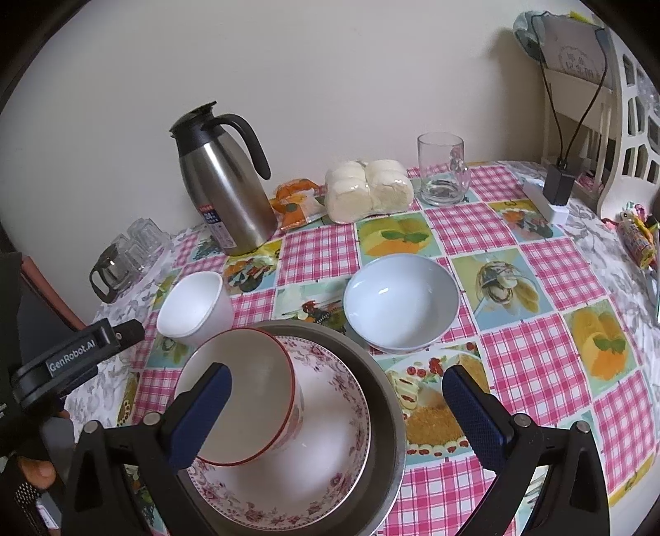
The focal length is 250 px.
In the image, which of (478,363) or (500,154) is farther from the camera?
(500,154)

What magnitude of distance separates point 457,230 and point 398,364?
0.756 feet

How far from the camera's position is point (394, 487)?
129mm

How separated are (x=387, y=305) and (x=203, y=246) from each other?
443 mm

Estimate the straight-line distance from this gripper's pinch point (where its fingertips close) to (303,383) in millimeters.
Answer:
113

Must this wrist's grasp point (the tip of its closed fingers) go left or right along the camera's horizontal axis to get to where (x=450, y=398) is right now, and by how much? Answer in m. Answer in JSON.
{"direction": "right", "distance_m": 0.050}

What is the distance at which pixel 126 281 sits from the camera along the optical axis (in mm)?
502

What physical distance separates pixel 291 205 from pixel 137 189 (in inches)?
19.85

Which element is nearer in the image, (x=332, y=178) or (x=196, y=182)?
(x=196, y=182)

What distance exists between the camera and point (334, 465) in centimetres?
16.9

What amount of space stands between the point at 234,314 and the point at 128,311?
34.4 centimetres

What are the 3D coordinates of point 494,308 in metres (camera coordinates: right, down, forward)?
(0.191, 0.021, 0.259)

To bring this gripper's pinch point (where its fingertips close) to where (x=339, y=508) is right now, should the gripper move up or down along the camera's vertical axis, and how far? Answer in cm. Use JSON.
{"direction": "down", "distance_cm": 11.6}

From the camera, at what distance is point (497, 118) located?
42.1cm

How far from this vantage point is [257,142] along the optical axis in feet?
1.05

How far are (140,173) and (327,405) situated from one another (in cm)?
72.4

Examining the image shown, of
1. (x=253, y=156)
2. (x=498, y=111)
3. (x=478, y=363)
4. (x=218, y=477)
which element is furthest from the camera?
(x=498, y=111)

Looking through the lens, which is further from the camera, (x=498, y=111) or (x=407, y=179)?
(x=498, y=111)

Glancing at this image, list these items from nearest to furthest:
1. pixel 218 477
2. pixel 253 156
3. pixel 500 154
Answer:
pixel 218 477
pixel 253 156
pixel 500 154

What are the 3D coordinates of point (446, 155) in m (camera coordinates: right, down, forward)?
(0.174, -0.211, 0.327)

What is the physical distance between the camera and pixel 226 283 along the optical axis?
0.40 meters

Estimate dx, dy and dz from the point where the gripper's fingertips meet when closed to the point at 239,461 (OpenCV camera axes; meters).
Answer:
(-0.063, 0.075, 0.001)

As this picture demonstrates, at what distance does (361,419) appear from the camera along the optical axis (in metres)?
0.18

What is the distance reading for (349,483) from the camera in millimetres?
141

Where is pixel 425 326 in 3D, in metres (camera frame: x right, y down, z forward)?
(0.095, 0.037, 0.254)

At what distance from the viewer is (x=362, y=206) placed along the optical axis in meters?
0.40

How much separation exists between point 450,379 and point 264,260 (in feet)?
1.22
